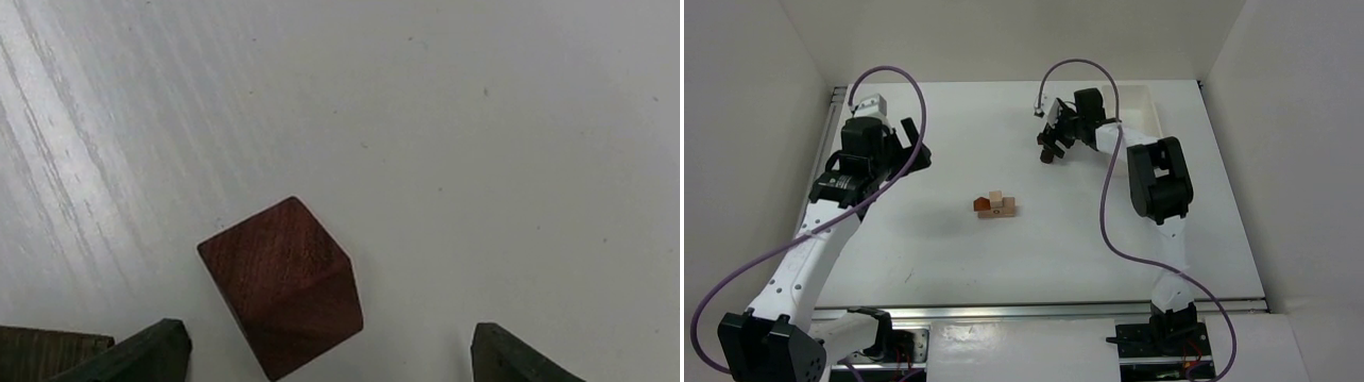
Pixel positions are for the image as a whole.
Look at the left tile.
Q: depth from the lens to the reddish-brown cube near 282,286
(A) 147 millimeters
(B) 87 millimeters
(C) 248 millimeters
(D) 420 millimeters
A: A
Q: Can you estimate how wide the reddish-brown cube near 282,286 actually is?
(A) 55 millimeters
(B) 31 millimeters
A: B
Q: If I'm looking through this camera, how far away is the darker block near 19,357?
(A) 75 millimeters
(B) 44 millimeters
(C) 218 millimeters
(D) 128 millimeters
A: D
